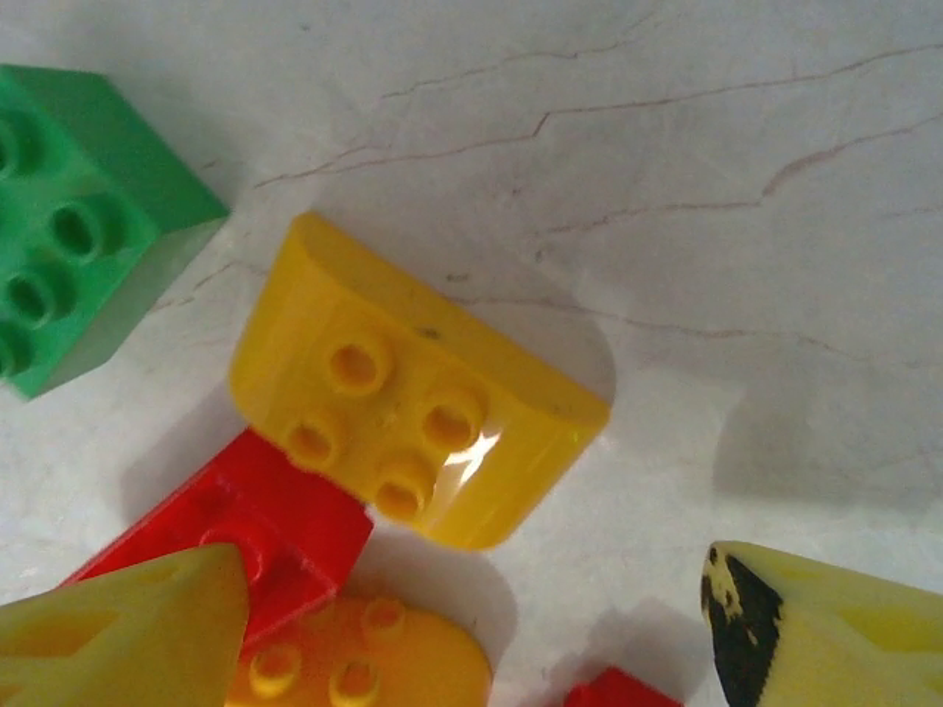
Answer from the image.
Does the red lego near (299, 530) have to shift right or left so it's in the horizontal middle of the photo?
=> Right.
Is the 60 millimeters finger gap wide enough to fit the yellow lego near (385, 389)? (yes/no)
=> Yes.
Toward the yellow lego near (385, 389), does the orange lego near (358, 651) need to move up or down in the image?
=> Up.
